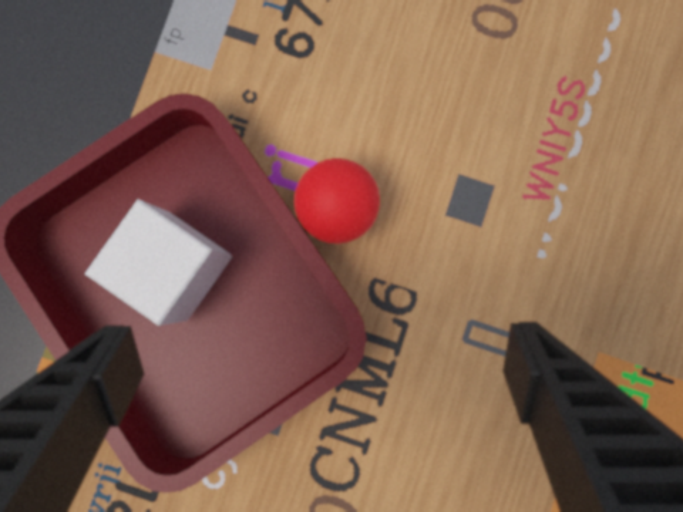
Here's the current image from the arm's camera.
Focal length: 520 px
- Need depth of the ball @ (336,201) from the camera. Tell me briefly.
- The range from the camera to the ball @ (336,201) is 22.5cm.
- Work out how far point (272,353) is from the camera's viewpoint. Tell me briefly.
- The depth of point (272,353) is 25.7cm.
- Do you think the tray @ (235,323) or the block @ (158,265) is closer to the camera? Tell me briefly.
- Between the tray @ (235,323) and the block @ (158,265), the lens is nearest to the block.
